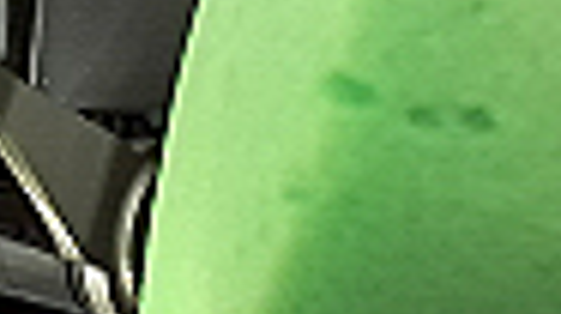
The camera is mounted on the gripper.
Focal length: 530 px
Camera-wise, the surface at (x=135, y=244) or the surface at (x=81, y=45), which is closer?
The surface at (x=135, y=244)
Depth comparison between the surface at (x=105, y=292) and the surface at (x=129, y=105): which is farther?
The surface at (x=129, y=105)
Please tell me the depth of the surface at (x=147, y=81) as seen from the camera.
418mm
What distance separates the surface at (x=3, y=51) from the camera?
426mm
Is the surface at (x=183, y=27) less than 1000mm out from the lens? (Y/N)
Y
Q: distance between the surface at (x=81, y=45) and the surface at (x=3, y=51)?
67mm
